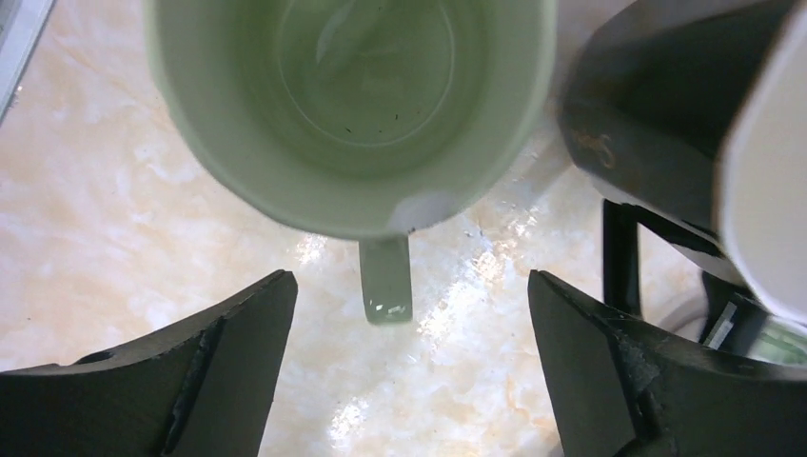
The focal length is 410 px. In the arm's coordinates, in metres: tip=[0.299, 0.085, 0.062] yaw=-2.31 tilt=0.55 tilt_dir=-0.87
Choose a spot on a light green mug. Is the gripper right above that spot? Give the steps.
Light green mug: pixel (354, 105)
Where the gripper would land: (402, 235)
Gap right in the image ≈ -0.021 m
Gap up in the image ≈ 0.060 m
Image right, in the arm's axes = (cos(yaw), sin(yaw)) = (cos(-2.31), sin(-2.31)) = (-0.674, -0.739)
Image up, in the arm's axes = (-sin(yaw), cos(yaw)) = (0.739, -0.674)
Move = gap right × image right + gap up × image up = -0.021 × (-0.674, -0.739) + 0.060 × (0.739, -0.674) = (0.058, -0.025) m
Goal = tip + move = (0.299, 0.085) + (0.058, -0.025) = (0.357, 0.060) m
Length of the move = √(0.058² + (-0.025)²) = 0.063 m
Lined up (within 0.02 m)? 0.063 ≥ 0.02, so no
